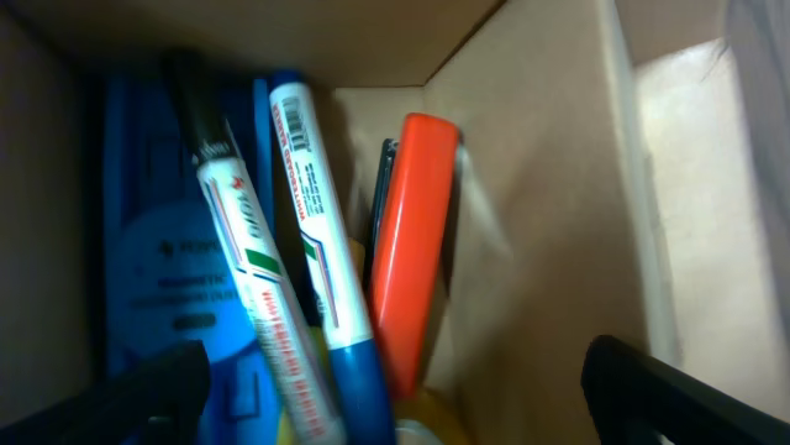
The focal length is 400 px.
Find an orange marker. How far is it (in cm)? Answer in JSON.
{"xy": [417, 197], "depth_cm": 14.0}
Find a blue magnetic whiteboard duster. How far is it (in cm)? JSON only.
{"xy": [170, 289], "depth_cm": 12.7}
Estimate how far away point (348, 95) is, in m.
0.169
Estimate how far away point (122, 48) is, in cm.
11.9
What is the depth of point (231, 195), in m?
0.120
